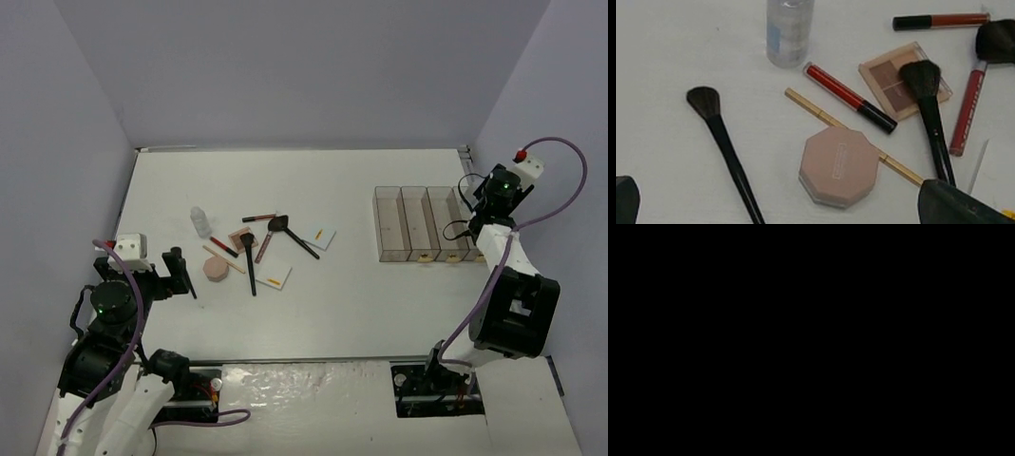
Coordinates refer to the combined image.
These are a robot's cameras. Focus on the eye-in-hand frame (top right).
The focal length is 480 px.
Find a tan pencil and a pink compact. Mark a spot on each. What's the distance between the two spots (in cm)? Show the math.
Tan pencil: pixel (818, 112), depth ≈ 44.0 cm
Pink compact: pixel (838, 168), depth ≈ 39.3 cm
Gap across the image ≈ 5.0 cm
Depth gap = 44.0 - 39.3 = 4.7 cm
Total distance = √(gap across the image² + depth gap²) = √(5.0² + 4.7²) = 6.9 cm
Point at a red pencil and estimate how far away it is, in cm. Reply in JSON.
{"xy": [850, 96], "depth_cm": 44.3}
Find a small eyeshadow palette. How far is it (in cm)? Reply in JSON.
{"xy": [893, 73], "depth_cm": 46.1}
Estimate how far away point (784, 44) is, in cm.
42.9
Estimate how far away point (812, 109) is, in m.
0.442
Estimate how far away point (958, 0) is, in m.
0.512
